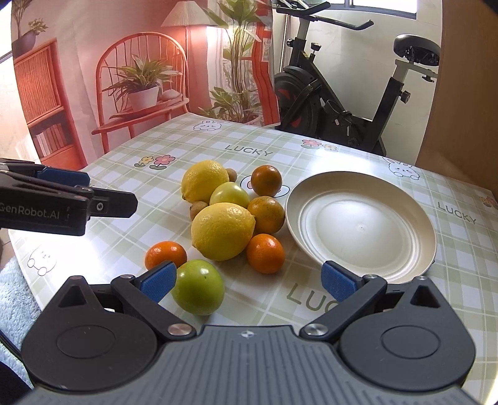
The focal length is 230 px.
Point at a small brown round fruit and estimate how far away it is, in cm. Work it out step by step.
Position in the image: (265, 178)
Edge pixels: (251, 179), (282, 181)
Span in the image = √((282 - 251)² + (181 - 179)²) = 31 px
Physical span ≈ 4.1 cm
Depth = focal length · physical span / span in the image = 230 · 4.1 / 31 = 30.4 cm
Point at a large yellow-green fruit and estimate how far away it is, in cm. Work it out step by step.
Position in the image: (222, 230)
Edge pixels: (200, 253), (243, 207)
Span in the image = √((243 - 200)² + (253 - 207)²) = 63 px
Physical span ≈ 6.0 cm
Depth = focal length · physical span / span in the image = 230 · 6.0 / 63 = 21.9 cm
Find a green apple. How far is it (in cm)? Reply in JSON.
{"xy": [198, 291], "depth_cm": 17.1}
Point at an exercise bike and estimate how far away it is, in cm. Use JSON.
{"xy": [312, 111], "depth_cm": 112.0}
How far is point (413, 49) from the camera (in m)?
0.514
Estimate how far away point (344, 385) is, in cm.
3.3
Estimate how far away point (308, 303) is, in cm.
19.5
